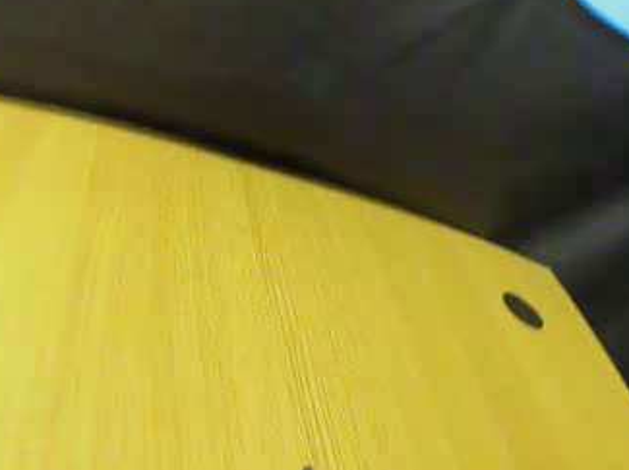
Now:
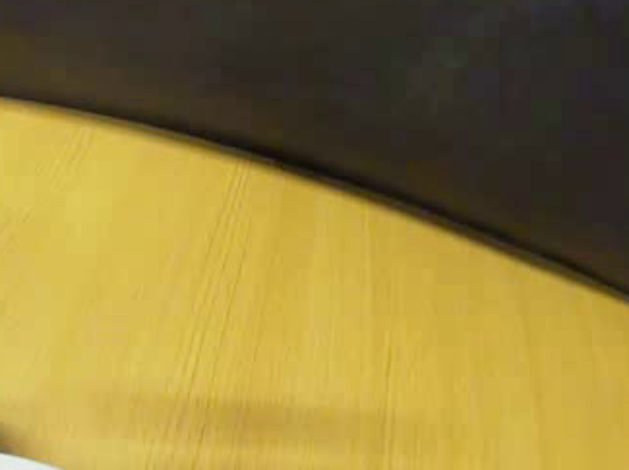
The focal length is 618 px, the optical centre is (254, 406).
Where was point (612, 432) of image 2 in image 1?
[344, 285]
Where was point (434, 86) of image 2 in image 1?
[139, 15]
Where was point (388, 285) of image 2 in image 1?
[104, 176]
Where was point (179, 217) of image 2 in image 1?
out of view
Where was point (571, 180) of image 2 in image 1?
[276, 85]
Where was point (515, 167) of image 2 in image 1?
[221, 78]
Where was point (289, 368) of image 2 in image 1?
[0, 224]
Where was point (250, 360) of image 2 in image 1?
out of view
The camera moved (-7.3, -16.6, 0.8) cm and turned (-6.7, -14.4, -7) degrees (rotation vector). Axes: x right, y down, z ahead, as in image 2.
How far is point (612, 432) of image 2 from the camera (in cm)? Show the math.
Match in image 1: (344, 285)
Lens distortion: too large to triangulate
Depth ~ 41.5 cm
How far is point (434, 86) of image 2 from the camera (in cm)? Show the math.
Match in image 1: (139, 15)
Lens distortion: too large to triangulate
Depth ~ 36.4 cm
